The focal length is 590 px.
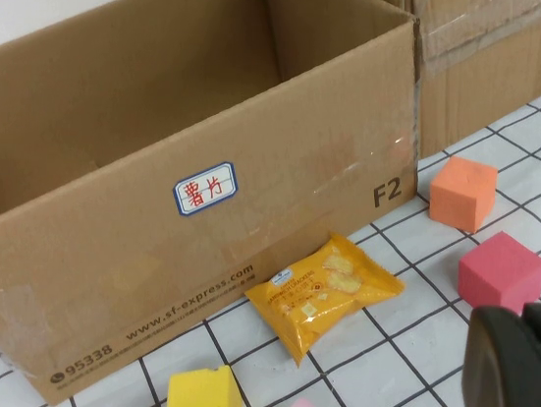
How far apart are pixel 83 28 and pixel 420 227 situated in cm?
29.5

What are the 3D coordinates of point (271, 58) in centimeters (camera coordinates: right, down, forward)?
(0.1, -13.6, 55.6)

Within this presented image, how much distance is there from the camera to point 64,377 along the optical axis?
1.209 feet

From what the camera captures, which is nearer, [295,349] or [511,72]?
[295,349]

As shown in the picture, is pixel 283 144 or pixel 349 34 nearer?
pixel 283 144

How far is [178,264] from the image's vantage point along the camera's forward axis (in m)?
0.361

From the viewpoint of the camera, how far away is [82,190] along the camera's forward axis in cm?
29.7

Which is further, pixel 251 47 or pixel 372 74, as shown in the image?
pixel 251 47

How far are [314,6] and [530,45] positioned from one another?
17.2 cm

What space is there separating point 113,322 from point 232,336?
0.256 feet

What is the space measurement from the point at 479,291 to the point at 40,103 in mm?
351

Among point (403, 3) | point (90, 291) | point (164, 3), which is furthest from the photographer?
point (164, 3)

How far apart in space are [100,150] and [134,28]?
0.110 m

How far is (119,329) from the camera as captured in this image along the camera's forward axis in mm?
368

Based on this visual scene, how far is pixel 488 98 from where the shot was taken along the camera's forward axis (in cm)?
47.8

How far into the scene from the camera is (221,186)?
1.122ft

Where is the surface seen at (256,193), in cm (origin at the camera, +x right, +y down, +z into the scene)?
(-0.8, -0.6, 36.0)

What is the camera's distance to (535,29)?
454 mm

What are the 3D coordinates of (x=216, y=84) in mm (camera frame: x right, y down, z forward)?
(-49, -109, 540)

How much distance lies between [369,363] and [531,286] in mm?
107

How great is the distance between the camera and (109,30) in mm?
466

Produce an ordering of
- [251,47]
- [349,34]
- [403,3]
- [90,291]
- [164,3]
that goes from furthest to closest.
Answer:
1. [251,47]
2. [164,3]
3. [349,34]
4. [403,3]
5. [90,291]

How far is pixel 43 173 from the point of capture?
501 mm
